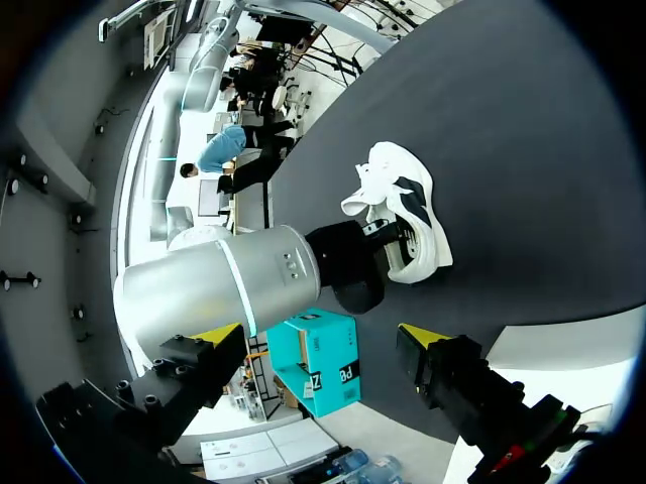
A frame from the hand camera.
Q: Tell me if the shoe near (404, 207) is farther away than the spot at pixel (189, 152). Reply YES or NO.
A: NO
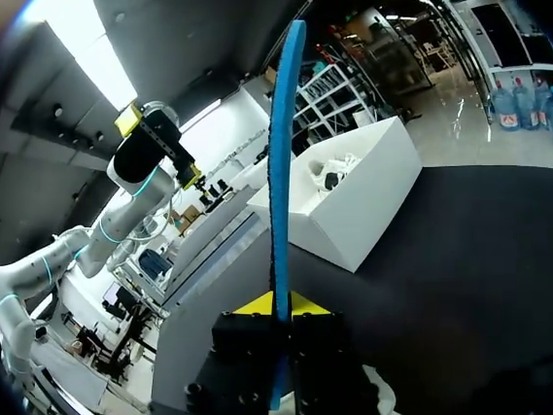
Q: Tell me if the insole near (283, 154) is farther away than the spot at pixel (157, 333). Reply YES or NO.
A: NO
